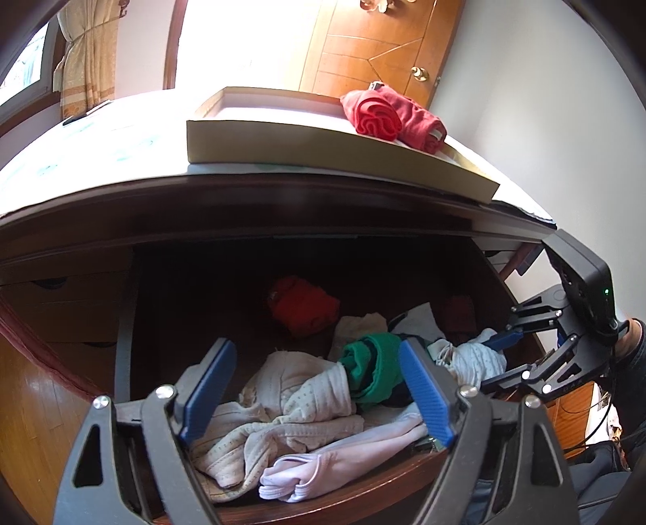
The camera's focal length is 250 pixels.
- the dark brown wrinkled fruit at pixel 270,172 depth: not found
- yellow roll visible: no
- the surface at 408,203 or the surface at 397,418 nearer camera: the surface at 397,418
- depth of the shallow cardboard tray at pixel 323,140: 151 millimetres
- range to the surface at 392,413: 187 millimetres
